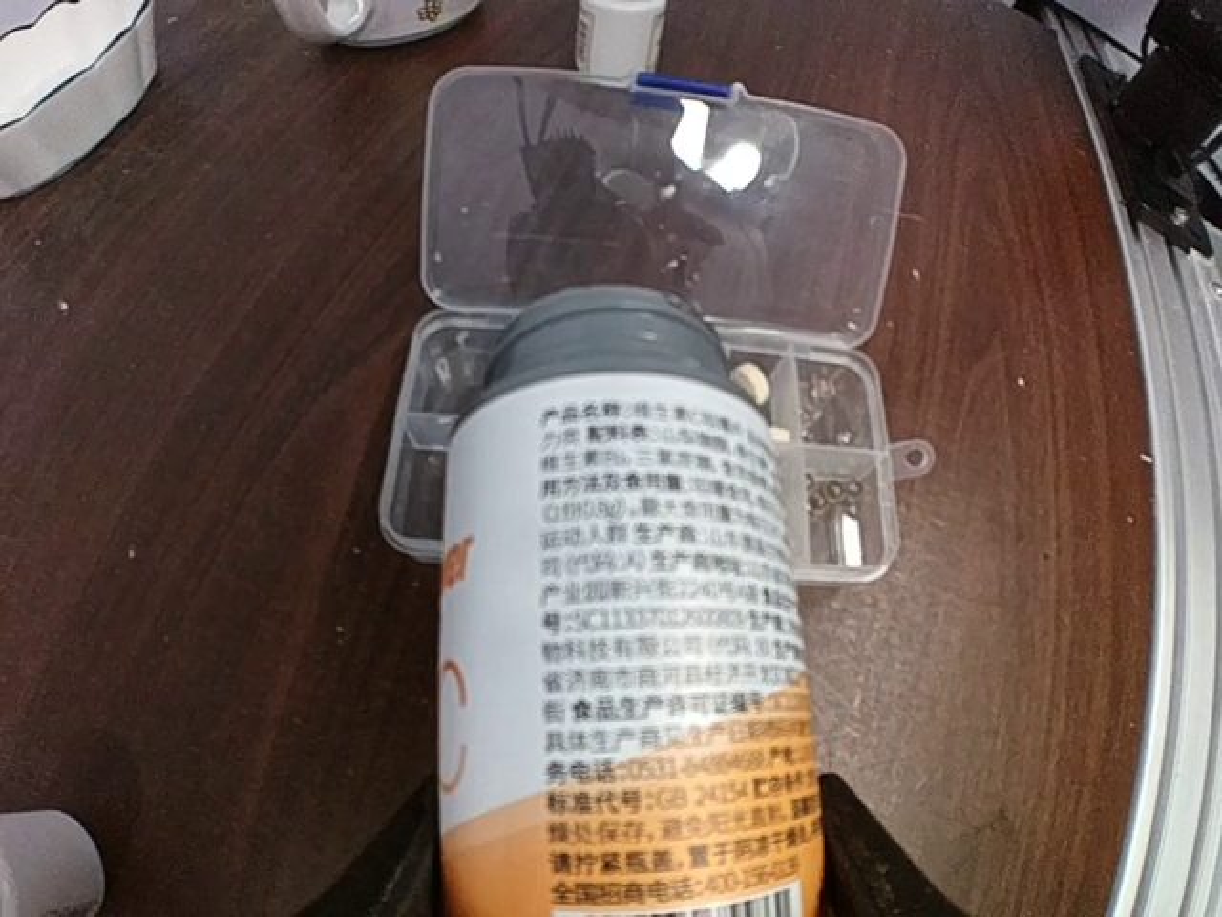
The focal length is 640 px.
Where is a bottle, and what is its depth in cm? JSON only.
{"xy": [625, 763], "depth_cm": 6.2}
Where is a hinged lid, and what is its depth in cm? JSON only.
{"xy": [745, 205], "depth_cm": 15.8}
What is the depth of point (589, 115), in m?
0.144
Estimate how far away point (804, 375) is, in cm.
18.0
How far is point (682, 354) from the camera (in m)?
0.089
